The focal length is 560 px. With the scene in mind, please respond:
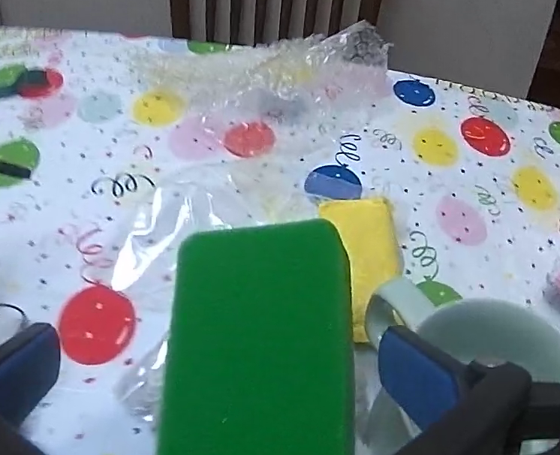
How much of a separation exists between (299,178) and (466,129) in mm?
154

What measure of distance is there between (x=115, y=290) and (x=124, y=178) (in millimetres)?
92

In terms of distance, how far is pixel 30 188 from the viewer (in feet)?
1.097

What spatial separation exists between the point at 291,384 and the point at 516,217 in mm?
240

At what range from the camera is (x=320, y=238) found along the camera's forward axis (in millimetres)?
211

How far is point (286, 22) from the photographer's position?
108.8 centimetres

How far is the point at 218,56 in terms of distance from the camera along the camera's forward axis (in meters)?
0.458

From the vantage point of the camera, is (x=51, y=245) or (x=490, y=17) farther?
(x=490, y=17)

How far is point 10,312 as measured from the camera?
0.269 m

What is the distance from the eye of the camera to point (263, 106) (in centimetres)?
41.0

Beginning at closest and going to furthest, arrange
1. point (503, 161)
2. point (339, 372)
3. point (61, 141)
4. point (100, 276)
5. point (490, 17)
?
point (339, 372)
point (100, 276)
point (61, 141)
point (503, 161)
point (490, 17)

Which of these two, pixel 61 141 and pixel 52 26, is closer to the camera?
pixel 61 141

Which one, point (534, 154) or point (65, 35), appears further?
point (65, 35)

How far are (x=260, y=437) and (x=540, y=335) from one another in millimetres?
119

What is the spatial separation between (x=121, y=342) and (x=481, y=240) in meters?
0.223

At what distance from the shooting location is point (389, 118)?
0.421m

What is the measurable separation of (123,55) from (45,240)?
22.0 cm

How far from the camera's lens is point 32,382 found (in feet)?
0.379

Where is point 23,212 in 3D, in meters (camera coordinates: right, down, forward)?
(-0.158, -0.008, 0.320)

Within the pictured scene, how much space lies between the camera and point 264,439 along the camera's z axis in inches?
7.00

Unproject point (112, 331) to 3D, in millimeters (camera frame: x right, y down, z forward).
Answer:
(-83, 53, 269)

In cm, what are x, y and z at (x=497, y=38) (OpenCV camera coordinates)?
(48.3, -40.3, 110.9)

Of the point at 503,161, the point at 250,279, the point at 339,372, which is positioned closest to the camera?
the point at 339,372
